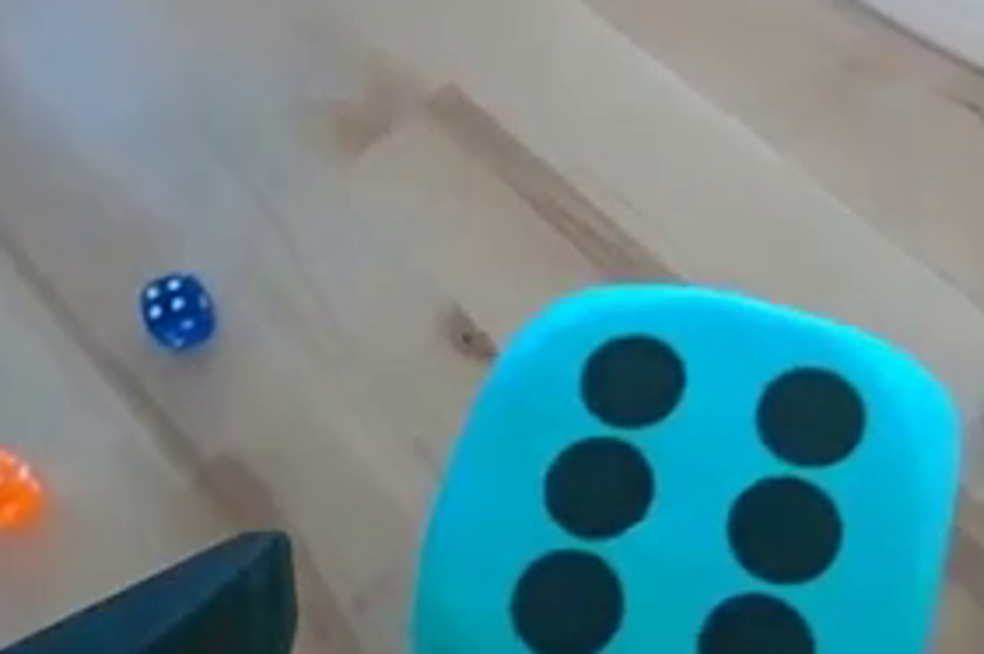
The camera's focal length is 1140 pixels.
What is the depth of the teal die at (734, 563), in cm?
17.5
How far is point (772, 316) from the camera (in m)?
0.188
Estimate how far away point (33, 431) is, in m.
0.289
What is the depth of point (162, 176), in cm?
31.9
